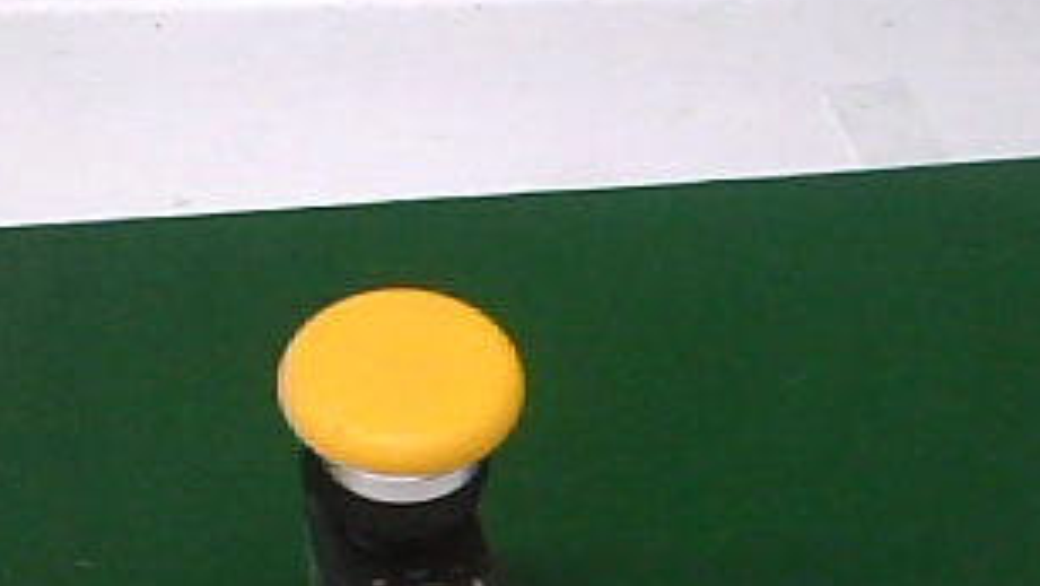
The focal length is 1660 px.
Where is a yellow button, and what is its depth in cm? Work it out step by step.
Location: (398, 384)
Endpoints: (279, 381), (523, 381)
Size in pixels = 523 − 279 = 244 px
Real size ≈ 3.9 cm
Depth = focal length × real size ÷ size in pixels = 1660 × 3.9 ÷ 244 = 26.5 cm
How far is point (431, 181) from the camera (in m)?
0.509
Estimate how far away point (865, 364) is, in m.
0.370
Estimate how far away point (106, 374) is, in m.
0.354
